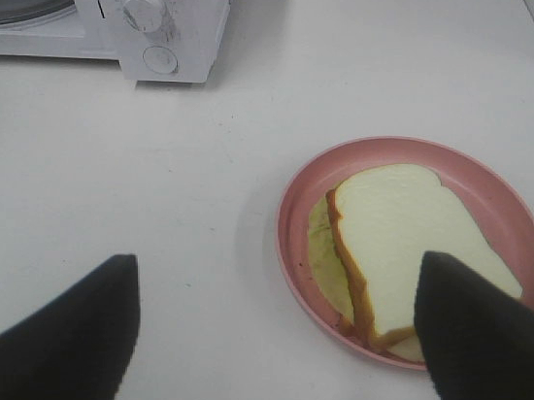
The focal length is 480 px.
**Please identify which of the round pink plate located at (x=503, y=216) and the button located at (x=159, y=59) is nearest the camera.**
round pink plate

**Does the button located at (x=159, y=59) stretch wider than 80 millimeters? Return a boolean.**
False

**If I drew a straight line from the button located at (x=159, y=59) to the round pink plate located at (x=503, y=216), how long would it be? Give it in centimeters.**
36.5

